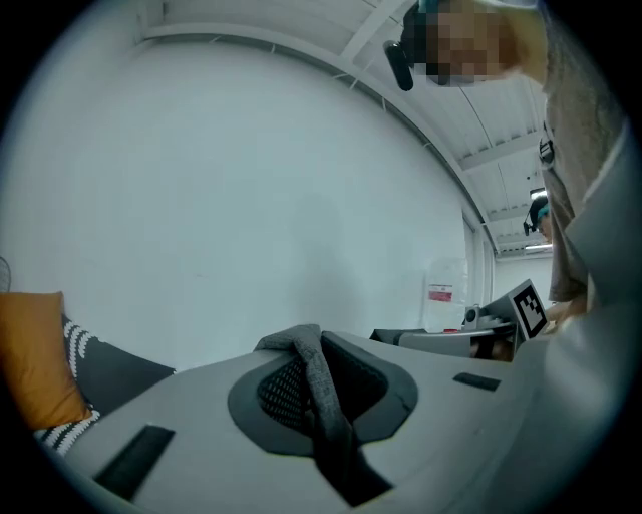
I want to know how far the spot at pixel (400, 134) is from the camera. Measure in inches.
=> 44.4 in or so.
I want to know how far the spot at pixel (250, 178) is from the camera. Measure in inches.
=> 21.3 in or so.
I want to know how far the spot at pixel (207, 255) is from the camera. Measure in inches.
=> 17.9 in or so.
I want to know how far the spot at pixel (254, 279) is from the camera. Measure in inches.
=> 20.7 in or so.
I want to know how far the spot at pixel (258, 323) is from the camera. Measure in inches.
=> 20.2 in or so.
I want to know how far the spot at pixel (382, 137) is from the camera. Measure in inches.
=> 38.4 in or so.
